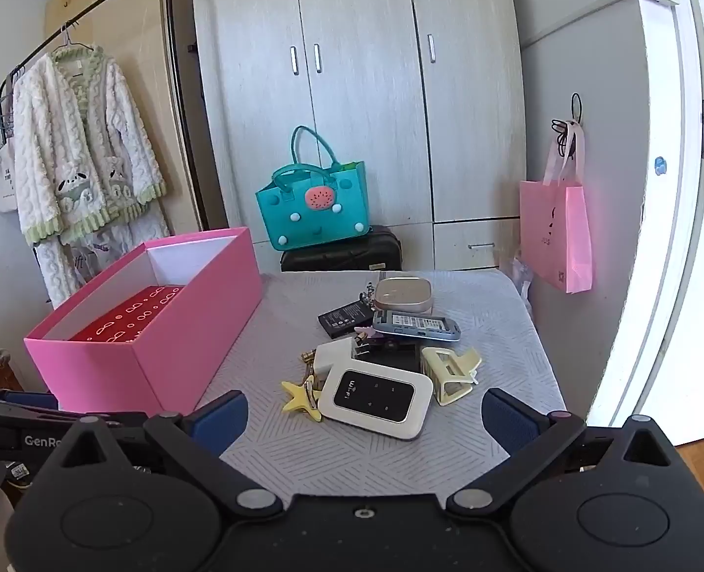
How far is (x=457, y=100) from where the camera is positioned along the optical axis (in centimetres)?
105.8

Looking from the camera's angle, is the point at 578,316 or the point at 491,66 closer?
the point at 578,316

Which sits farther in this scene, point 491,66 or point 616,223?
point 491,66

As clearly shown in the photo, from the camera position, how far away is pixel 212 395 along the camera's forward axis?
35.9cm

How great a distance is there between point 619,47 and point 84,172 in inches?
56.98

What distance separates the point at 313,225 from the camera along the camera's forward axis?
106.1cm

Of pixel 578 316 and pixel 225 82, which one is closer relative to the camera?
pixel 578 316

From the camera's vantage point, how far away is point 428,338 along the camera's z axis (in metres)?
0.38

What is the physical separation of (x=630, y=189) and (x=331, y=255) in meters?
0.80

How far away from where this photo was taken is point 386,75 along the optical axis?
1.03 meters

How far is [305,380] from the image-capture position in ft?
1.20

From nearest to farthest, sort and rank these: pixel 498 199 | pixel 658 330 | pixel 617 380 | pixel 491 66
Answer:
pixel 658 330 → pixel 617 380 → pixel 491 66 → pixel 498 199

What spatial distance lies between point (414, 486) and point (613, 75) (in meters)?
0.86

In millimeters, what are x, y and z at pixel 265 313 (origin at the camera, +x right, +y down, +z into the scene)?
(-121, 38, 501)

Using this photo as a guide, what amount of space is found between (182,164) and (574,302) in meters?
1.41

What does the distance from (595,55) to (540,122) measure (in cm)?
43.7

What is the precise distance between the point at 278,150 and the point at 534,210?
82.2cm

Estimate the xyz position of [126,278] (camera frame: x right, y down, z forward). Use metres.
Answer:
(-0.357, -0.018, 0.501)

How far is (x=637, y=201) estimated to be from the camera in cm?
55.3

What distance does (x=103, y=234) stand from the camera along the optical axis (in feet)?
4.19

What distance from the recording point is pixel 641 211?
0.54m

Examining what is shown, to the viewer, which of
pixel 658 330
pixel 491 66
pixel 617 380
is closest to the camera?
pixel 658 330

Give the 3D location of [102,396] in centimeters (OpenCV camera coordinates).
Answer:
(-25.5, 10.7, 29.7)
